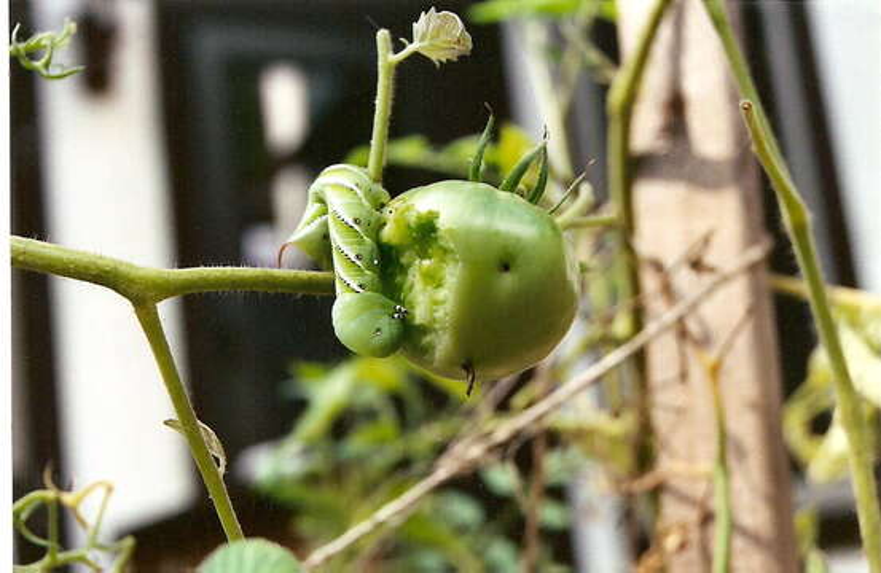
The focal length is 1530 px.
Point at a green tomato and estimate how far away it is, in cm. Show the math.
Position in the image: (477, 279)
Endpoints: (402, 194), (544, 357)
Size in the image = sqrt((544 - 402)**2 + (357 - 194)**2) = 216 px
Real size ~ 6.0 cm
Depth = focal length * real size / size in the image = 1530 * 6.0 / 216 = 42.5 cm
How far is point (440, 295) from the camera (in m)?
0.424
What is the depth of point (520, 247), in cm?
42.0
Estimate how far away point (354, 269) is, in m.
0.427
